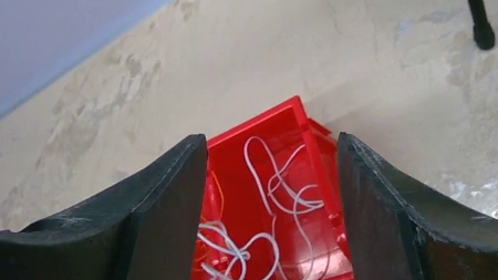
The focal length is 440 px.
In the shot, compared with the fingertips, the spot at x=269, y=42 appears higher.
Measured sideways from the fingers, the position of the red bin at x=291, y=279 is 2cm to the right.
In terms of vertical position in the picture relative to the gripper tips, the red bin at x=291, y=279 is further down.
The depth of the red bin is 43cm.
